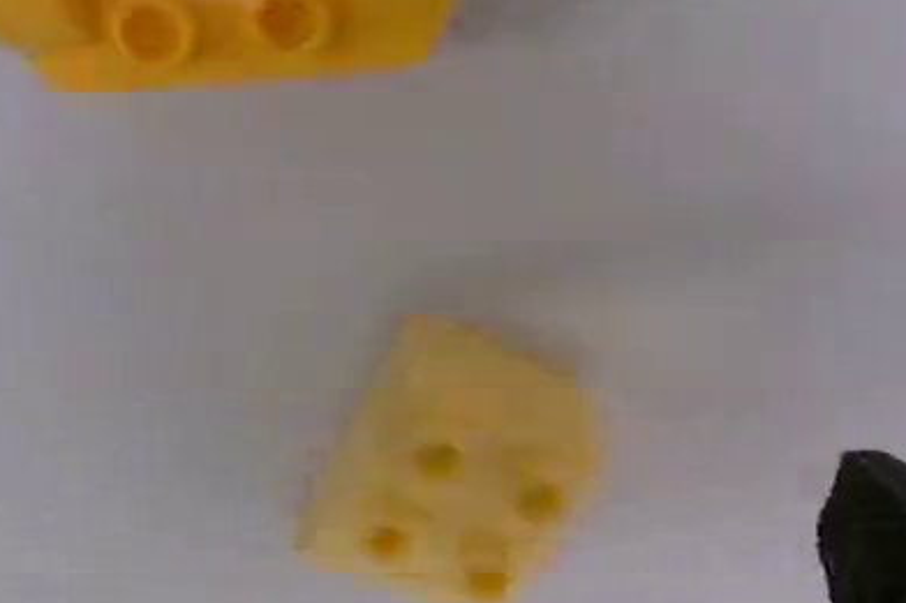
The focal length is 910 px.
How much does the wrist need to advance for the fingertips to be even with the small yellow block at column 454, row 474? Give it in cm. 2.9cm.
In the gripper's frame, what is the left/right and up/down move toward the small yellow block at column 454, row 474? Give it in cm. Right 0.8cm; down 2.4cm.
